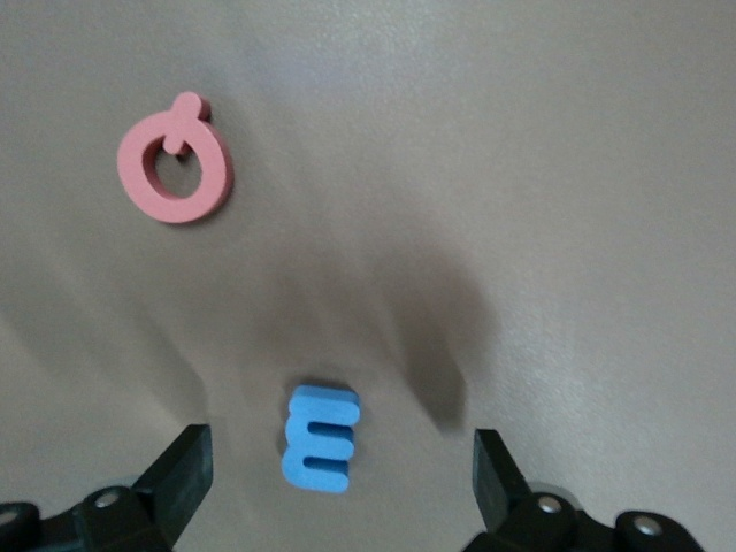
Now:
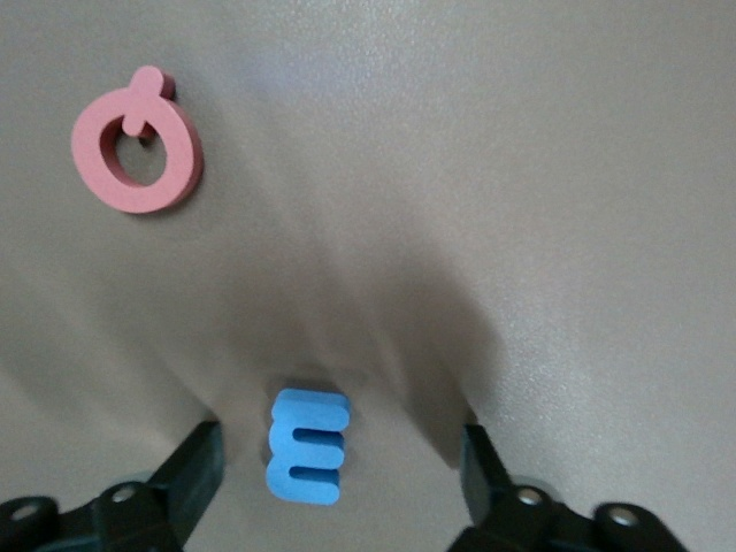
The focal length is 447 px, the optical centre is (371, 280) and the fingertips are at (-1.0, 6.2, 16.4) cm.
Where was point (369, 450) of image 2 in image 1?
[376, 444]
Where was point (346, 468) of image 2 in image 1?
[355, 460]
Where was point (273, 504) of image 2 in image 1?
[287, 491]
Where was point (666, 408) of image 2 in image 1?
[653, 414]
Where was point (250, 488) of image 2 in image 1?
[266, 475]
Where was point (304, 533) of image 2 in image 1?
[314, 518]
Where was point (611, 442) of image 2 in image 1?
[601, 443]
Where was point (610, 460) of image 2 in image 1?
[599, 460]
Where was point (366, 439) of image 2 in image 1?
[374, 434]
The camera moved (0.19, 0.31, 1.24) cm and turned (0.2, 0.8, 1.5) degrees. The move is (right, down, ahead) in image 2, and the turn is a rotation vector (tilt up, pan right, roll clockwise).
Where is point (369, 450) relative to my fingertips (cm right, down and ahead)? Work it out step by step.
Same point in image 1: (376, 444)
Lens distortion: small
With the camera's turn undone = (376, 444) rotated by (-0.2, -0.8, -1.5) degrees = (374, 446)
Disparity in x = 374 - 369 = 5 px, too small to triangulate
Depth ≈ 14.9 cm
Right of the camera = (x - centre x) · depth / focal length = (369 - 371) · 14.9 / 447 = -0.1 cm
Down from the camera = (y - centre y) · depth / focal length = (450 - 280) · 14.9 / 447 = 5.7 cm
From the fingertips = (right, down, depth) - fingertips = (-0.1, 5.7, 14.9) - (-1.0, 6.2, 16.4) = (0.9, -0.5, -1.5) cm
Is that point where the fingertips would close? yes
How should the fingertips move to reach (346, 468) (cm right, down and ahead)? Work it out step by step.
Same point in image 1: (355, 460)
Lens distortion: small
With the camera's turn undone = (355, 460) rotated by (-0.2, -0.8, -1.5) degrees = (353, 462)
Disparity in x = 353 - 346 = 7 px, too small to triangulate
Depth ≈ 15.1 cm
Right of the camera = (x - centre x) · depth / focal length = (346 - 371) · 15.1 / 447 = -0.8 cm
Down from the camera = (y - centre y) · depth / focal length = (468 - 280) · 15.1 / 447 = 6.4 cm
From the fingertips = (right, down, depth) - fingertips = (-0.8, 6.4, 15.1) - (-1.0, 6.2, 16.4) = (0.2, 0.2, -1.3) cm
Is that point where the fingertips would close? yes
